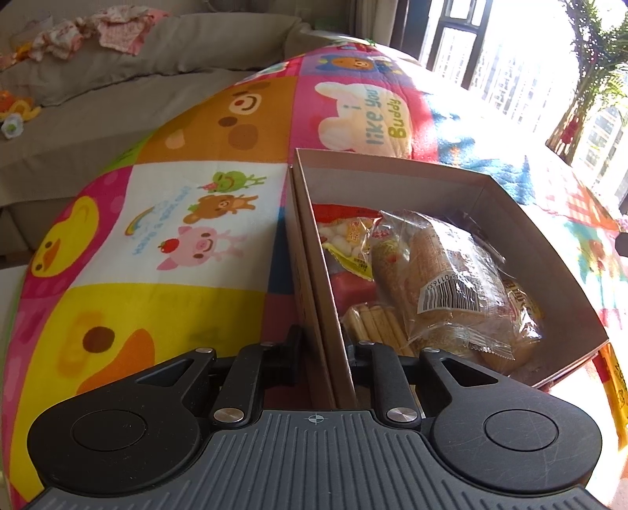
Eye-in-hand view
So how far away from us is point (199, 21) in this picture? Looks like 83.6 centimetres.
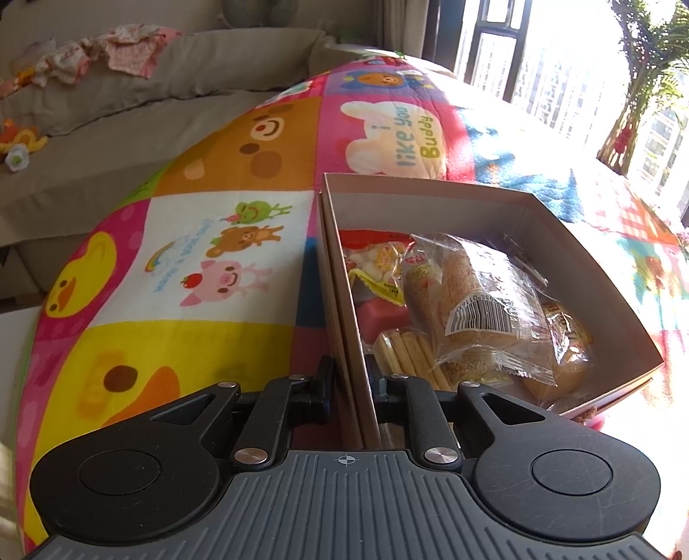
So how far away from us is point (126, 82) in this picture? Looks like 83.1 centimetres.
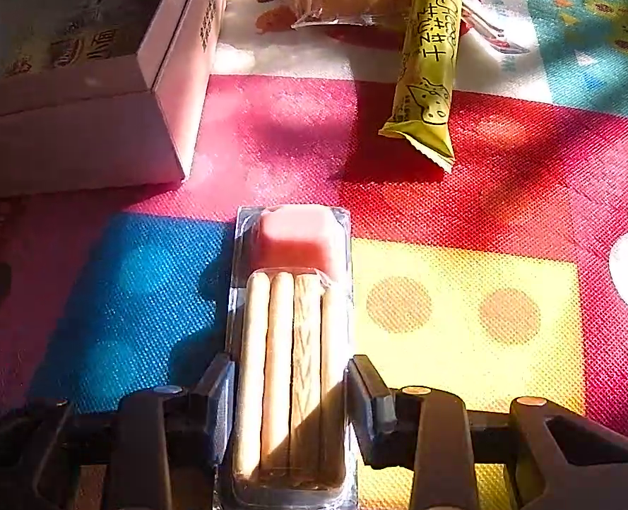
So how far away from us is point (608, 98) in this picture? Looks like 24.1 centimetres.
